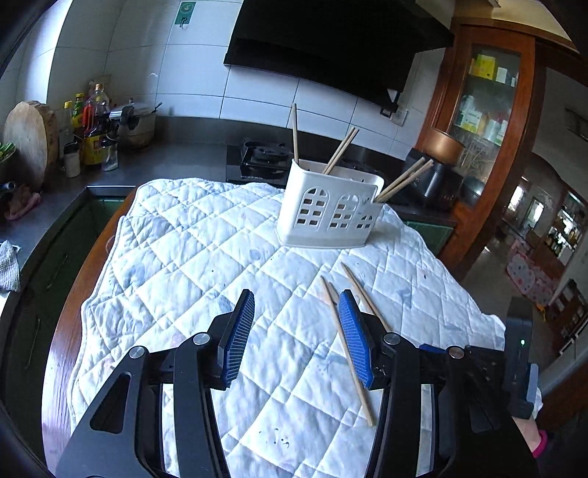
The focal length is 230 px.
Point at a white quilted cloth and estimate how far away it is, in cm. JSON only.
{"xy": [193, 243], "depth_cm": 34.9}
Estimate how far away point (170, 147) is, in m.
0.786
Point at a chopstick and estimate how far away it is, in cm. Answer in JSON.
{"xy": [368, 414], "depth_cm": 18.3}
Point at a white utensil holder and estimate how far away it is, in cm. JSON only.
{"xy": [331, 211], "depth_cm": 38.6}
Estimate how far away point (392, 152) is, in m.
1.249
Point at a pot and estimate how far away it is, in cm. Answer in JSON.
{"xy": [440, 145], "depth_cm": 86.0}
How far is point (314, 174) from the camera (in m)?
0.334
